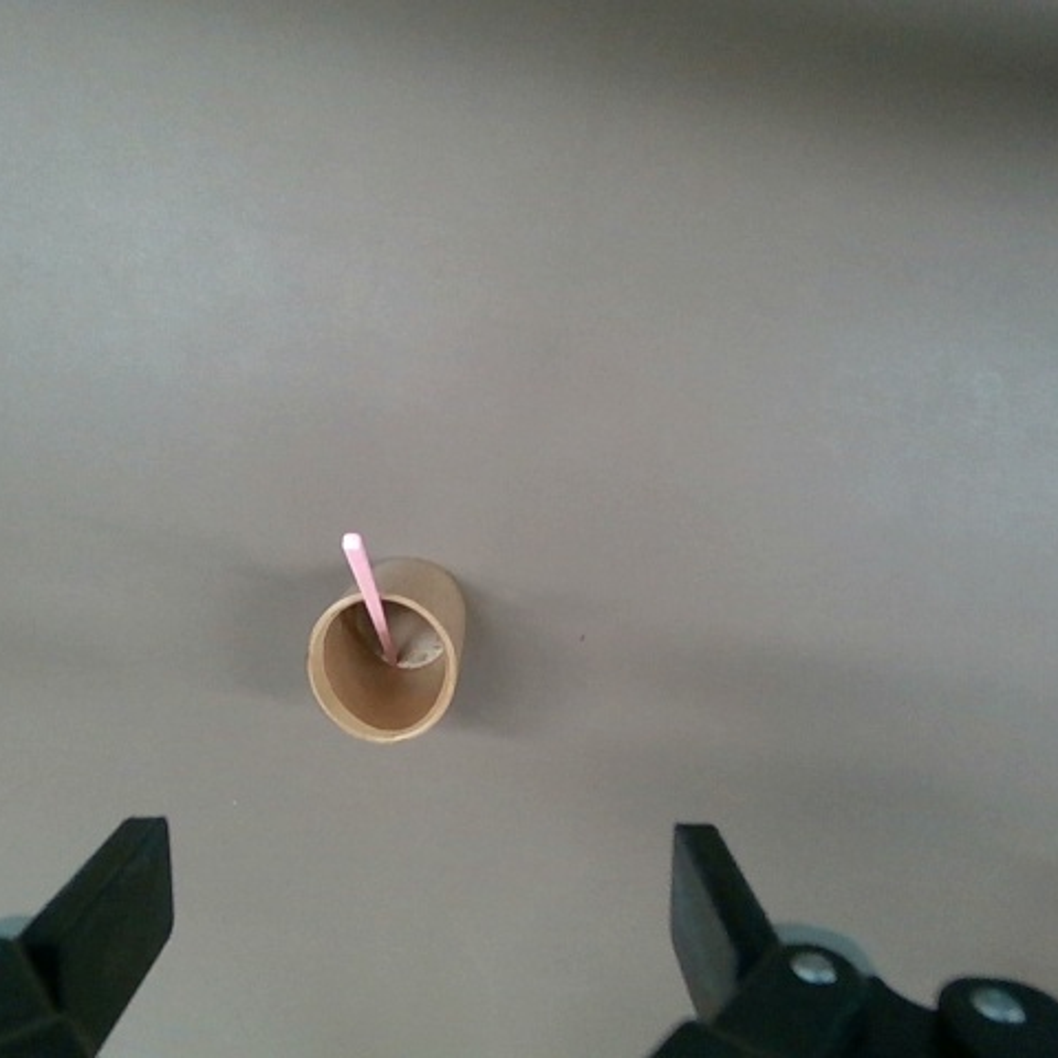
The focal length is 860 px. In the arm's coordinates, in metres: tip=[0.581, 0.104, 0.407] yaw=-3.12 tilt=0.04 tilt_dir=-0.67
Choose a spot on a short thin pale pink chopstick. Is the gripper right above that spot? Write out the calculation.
Short thin pale pink chopstick: pixel (355, 552)
Going straight down, the gripper lands at: (481, 566)
Offset right in the image ≈ -0.048 m
Offset up in the image ≈ 0.033 m
Image right, in the arm's axes = (cos(yaw), sin(yaw)) = (cos(-3.12), sin(-3.12)) = (-1.000, -0.022)
Image up, in the arm's axes = (-sin(yaw), cos(yaw)) = (0.022, -1.000)
Move = offset right × image right + offset up × image up = -0.048 × (-1.000, -0.022) + 0.033 × (0.022, -1.000) = (0.049, -0.032) m
Target = tip + move = (0.581, 0.104) + (0.049, -0.032) = (0.630, 0.072) m
Length of the move = √(0.049² + (-0.032)²) = 0.059 m
Lined up (within 0.02 m)? 0.059 ≥ 0.02, so no
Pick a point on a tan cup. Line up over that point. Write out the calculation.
Tan cup: pixel (375, 699)
Going straight down, the gripper lands at: (481, 566)
Offset right in the image ≈ -0.060 m
Offset up in the image ≈ -0.068 m
Image right, in the arm's axes = (cos(yaw), sin(yaw)) = (cos(-3.12), sin(-3.12)) = (-1.000, -0.022)
Image up, in the arm's axes = (-sin(yaw), cos(yaw)) = (0.022, -1.000)
Move = offset right × image right + offset up × image up = -0.060 × (-1.000, -0.022) + (-0.068) × (0.022, -1.000) = (0.059, 0.069) m
Target = tip + move = (0.581, 0.104) + (0.059, 0.069) = (0.640, 0.173) m
Length of the move = √(0.059² + 0.069²) = 0.091 m
Lined up already (within 0.02 m)? 0.091 ≥ 0.02, so no
